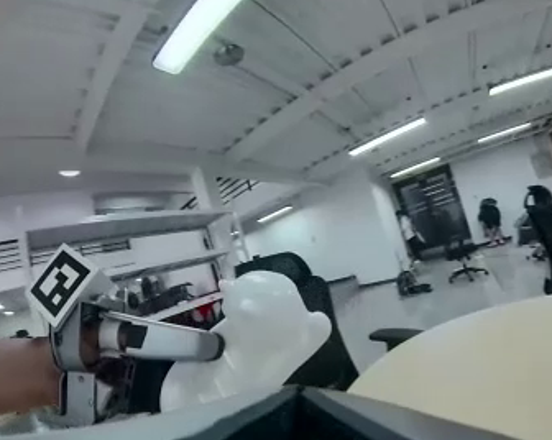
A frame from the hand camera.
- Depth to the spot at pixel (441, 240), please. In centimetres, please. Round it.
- 516 centimeters
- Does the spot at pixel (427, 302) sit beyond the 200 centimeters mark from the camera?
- yes
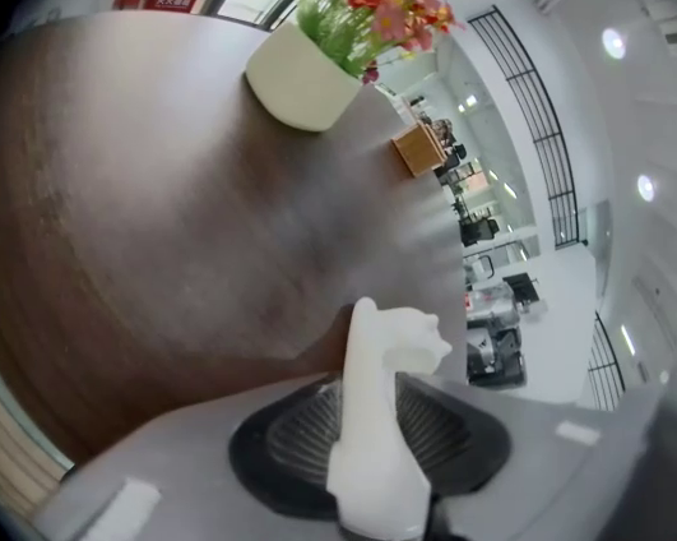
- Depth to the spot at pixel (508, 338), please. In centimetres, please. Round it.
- 195 centimeters
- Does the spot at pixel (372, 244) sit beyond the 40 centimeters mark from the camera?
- no
